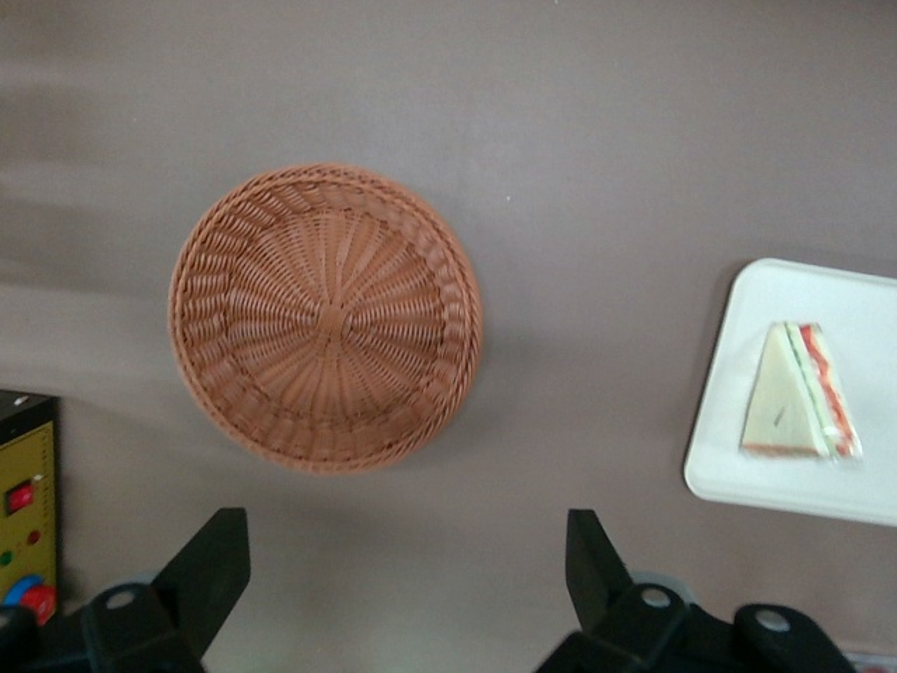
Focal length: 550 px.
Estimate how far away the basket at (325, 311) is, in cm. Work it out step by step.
Actual size ≈ 28.9 cm
Opposite edges: (170, 318), (480, 318)
Apparent size = 480 − 170 = 310 px
Distance = focal length × actual size / apparent size = 550 × 28.9 / 310 = 51.3 cm
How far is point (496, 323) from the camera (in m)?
0.563
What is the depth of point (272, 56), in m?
0.508
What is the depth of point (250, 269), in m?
0.538
